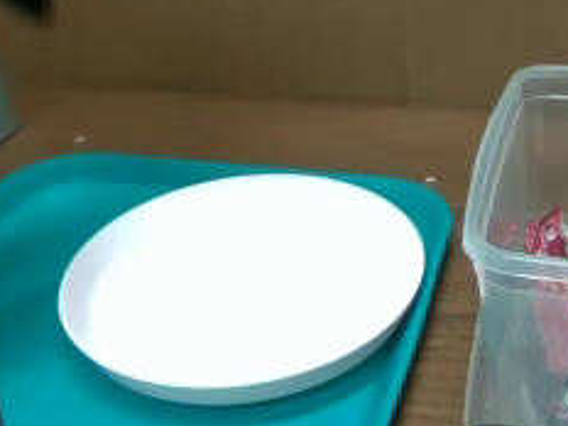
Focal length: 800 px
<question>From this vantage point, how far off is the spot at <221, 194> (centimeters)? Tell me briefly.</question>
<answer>49.1 centimetres.</answer>
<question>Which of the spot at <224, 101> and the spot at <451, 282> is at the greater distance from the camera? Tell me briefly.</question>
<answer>It would be the spot at <224, 101>.</answer>
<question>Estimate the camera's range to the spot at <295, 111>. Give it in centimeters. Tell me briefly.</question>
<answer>Somewhere near 64.4 centimetres.</answer>
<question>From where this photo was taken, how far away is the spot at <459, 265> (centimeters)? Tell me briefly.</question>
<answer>It's about 43.2 centimetres away.</answer>
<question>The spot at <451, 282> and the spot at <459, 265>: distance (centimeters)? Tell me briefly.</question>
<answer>Straight line: 1.6 centimetres.</answer>
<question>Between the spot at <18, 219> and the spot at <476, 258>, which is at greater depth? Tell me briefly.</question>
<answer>It's the spot at <18, 219>.</answer>
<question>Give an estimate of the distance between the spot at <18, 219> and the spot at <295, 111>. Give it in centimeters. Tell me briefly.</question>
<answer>~22.7 centimetres</answer>
